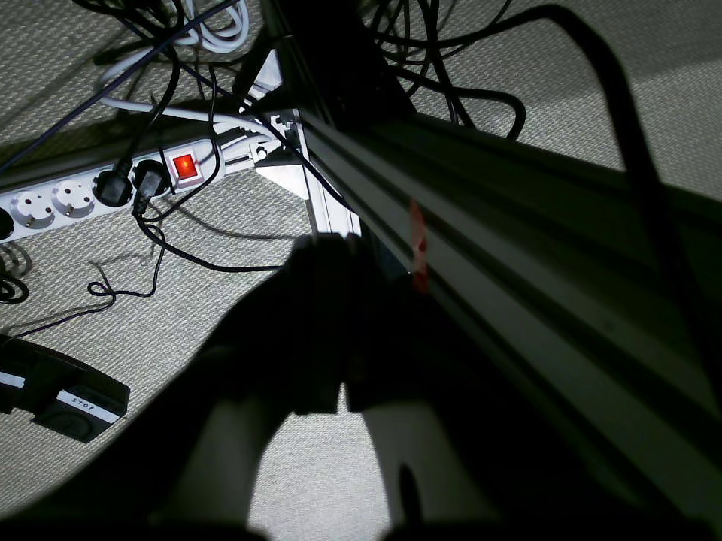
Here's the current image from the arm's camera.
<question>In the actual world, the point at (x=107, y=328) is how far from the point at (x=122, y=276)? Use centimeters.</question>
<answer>approximately 10.0 centimeters</answer>
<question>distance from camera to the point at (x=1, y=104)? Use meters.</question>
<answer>approximately 0.465 meters</answer>
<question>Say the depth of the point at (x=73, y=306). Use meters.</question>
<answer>approximately 0.576 meters</answer>
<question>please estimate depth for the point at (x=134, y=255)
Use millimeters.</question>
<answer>approximately 577 millimeters</answer>
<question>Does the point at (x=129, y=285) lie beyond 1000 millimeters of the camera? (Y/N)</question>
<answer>N</answer>
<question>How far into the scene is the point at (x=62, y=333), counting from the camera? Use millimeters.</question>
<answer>approximately 589 millimeters</answer>
